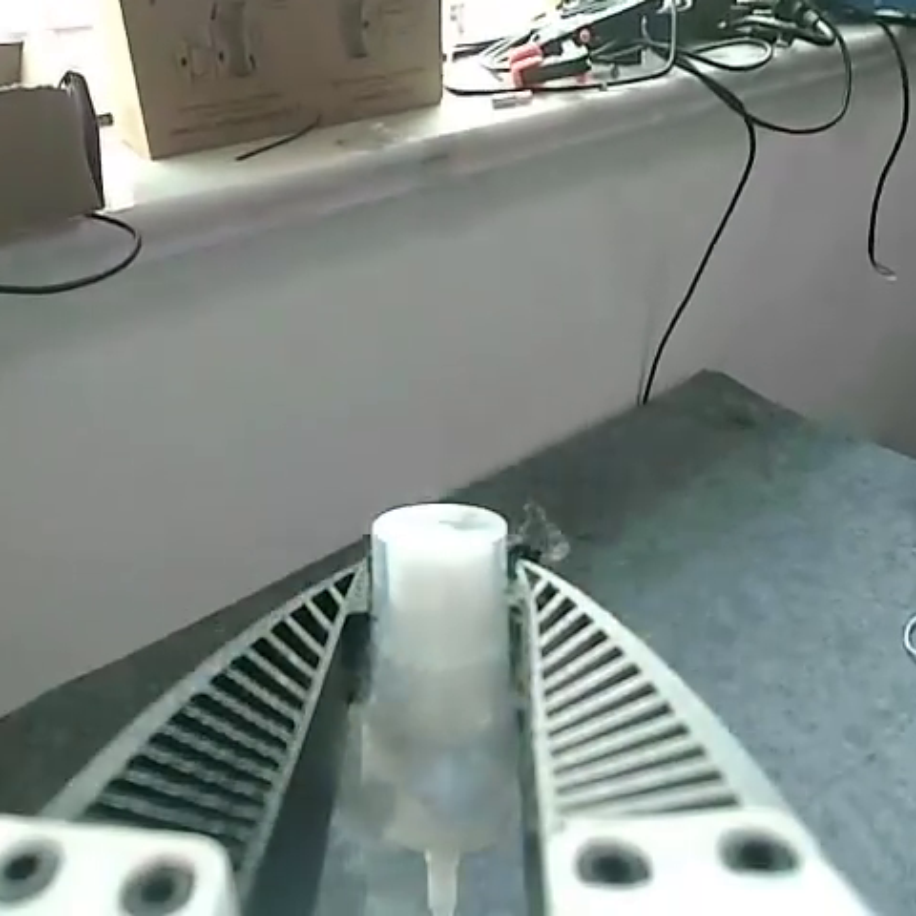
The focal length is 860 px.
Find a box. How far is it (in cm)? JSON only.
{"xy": [210, 75], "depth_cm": 44.5}
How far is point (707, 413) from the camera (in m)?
0.706
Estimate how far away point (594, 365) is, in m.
0.673
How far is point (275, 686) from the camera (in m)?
0.105
